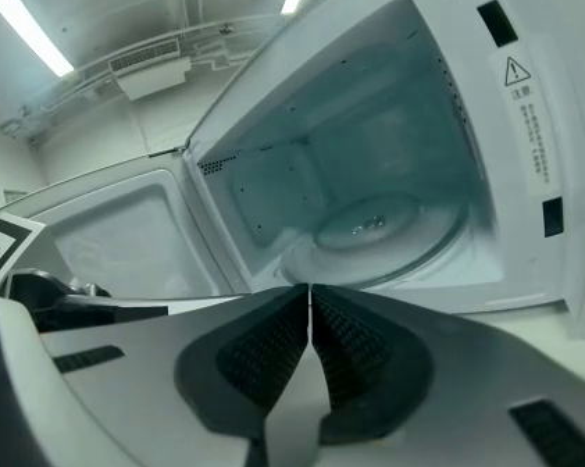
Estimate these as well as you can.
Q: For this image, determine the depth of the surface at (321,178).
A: 42.8 cm
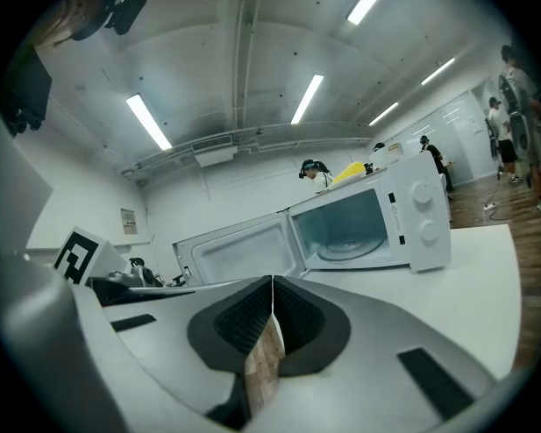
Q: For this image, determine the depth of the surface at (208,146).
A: 261.6 cm
